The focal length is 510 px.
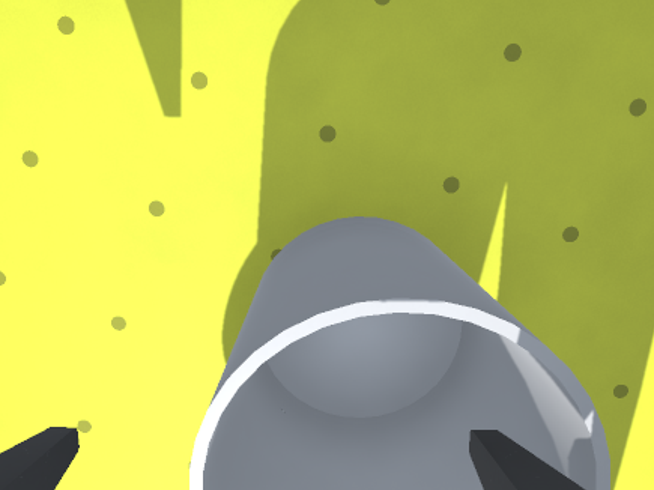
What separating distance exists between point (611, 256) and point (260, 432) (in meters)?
0.16

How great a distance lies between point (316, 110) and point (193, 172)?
0.181ft

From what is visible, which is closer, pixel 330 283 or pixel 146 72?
pixel 330 283

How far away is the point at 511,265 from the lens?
21.7 centimetres

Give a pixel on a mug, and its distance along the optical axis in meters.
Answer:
(376, 403), 0.224 meters

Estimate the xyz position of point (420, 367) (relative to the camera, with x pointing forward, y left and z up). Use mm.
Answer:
(221, -40, -53)

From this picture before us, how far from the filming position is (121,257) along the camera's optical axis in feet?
0.70

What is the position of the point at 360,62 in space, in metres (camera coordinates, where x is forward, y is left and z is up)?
(0.199, -0.013, 0.070)

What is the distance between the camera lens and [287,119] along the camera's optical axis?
0.20m

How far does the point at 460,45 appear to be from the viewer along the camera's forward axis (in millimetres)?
199

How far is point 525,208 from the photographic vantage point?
0.21m

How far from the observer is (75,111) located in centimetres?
20.1

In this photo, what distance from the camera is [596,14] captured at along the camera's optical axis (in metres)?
0.20

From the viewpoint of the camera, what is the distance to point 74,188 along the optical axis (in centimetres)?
20.7

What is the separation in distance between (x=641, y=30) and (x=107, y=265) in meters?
0.23

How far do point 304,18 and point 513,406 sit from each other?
155mm
